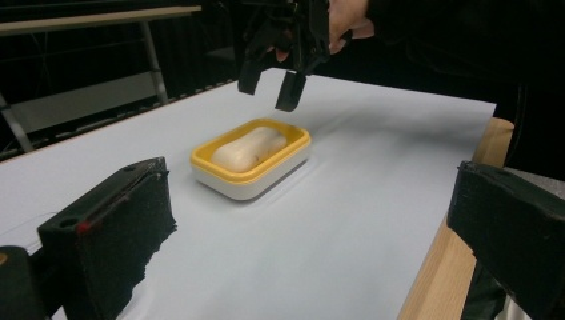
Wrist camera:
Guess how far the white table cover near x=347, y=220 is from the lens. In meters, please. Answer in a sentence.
That's 0.275 m.
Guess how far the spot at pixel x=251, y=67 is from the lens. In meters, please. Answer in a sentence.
That's 0.342 m.
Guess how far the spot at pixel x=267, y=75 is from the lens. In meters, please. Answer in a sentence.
That's 0.721 m.
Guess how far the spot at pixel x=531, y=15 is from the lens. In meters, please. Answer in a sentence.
That's 0.287 m.
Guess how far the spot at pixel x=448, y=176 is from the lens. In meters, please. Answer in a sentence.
That's 0.328 m.
